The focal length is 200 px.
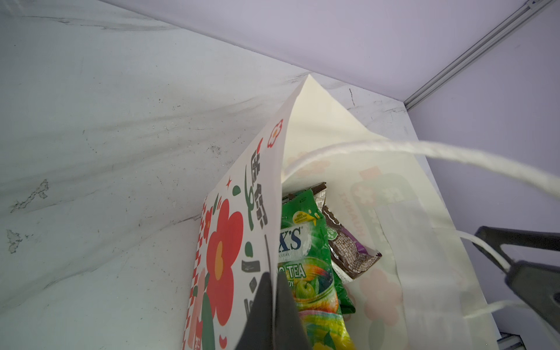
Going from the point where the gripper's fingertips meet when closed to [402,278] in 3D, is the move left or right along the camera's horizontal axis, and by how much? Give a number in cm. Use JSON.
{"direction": "right", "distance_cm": 12.9}

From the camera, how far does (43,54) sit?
1.111ft

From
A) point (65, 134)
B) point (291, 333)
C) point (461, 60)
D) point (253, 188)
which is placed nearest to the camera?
point (291, 333)

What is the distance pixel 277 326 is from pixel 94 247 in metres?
0.319

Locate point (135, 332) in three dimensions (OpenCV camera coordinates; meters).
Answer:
(-0.177, 0.190, 0.249)

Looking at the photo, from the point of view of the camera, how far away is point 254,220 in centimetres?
10.5

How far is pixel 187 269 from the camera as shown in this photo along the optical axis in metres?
0.295

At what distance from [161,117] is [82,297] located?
0.902 feet

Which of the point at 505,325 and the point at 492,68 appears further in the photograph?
the point at 492,68

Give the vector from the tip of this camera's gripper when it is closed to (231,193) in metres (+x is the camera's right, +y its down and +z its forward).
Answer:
(-0.035, -0.035, 0.067)

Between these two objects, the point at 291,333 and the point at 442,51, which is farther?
the point at 442,51

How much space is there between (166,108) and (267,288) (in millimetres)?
402

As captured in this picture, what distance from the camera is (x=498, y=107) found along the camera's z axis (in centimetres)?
56.9

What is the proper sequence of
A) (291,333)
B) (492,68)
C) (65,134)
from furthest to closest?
(492,68), (65,134), (291,333)

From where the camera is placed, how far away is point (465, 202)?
0.612 metres

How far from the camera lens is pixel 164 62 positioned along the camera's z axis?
1.396 feet

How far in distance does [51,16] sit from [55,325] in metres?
0.495

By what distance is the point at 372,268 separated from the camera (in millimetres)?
212

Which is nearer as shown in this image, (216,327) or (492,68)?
(216,327)

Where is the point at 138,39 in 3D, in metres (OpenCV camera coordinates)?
(-0.294, -0.266, 0.423)

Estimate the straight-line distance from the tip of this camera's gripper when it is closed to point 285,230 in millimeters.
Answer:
118

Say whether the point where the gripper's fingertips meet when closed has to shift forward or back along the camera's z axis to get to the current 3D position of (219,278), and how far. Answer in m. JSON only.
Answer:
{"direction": "forward", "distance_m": 0.050}

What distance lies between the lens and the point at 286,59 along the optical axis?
0.606 meters

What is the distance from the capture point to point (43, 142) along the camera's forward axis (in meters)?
0.291

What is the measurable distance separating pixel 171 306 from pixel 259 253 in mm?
264

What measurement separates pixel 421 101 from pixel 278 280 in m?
0.918

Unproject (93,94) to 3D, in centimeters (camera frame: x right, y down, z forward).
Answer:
(-31.6, -12.6, 34.4)
